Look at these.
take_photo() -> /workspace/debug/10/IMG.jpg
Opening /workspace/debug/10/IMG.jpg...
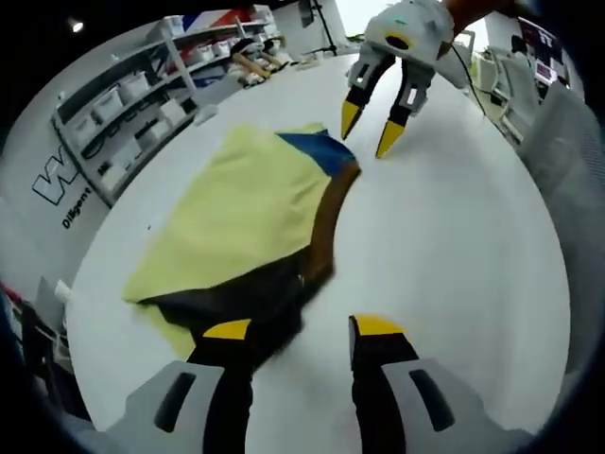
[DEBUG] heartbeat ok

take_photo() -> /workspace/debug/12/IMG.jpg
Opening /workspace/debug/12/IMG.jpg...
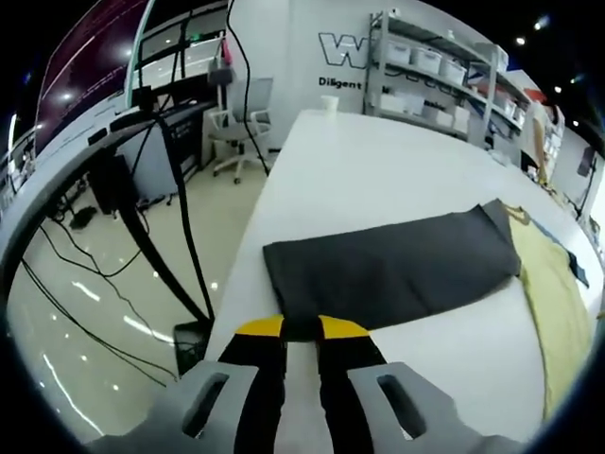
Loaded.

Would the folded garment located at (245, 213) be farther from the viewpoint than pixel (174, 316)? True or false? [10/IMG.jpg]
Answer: True.
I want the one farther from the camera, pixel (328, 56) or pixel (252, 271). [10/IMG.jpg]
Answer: pixel (328, 56)
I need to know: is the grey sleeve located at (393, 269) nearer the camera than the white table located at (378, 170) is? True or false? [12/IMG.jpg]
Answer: True.
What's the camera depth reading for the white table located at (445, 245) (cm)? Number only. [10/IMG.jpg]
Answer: 13.2
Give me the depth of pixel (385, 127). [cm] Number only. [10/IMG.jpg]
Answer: 19.6
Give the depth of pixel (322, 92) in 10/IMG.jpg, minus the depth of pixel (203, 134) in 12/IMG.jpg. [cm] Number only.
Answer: -125.1
